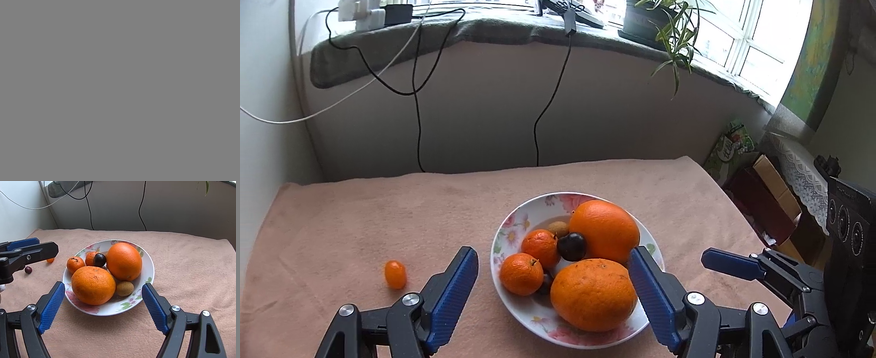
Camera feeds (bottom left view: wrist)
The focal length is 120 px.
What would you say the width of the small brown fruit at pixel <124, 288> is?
3.0 cm
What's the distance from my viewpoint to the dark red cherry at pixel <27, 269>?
30.4 cm
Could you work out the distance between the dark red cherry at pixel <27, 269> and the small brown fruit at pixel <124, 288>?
28.8 cm
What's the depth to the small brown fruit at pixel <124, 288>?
18.3 cm
